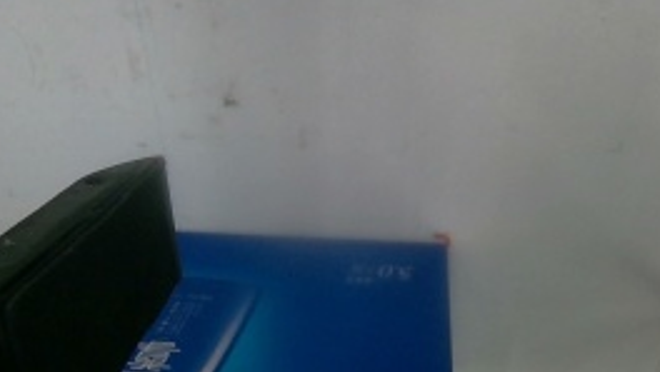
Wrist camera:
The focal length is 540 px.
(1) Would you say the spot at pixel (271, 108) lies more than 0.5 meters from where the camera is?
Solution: Nope.
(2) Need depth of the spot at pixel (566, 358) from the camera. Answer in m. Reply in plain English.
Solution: The spot at pixel (566, 358) is at a depth of 0.329 meters.
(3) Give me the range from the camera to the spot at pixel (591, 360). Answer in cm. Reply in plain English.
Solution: The depth of the spot at pixel (591, 360) is 32.7 centimeters.
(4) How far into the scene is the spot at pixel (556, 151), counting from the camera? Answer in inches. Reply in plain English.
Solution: From where the picture was taken, the spot at pixel (556, 151) is about 10.5 inches away.
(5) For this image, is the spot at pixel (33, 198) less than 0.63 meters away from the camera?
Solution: Yep.
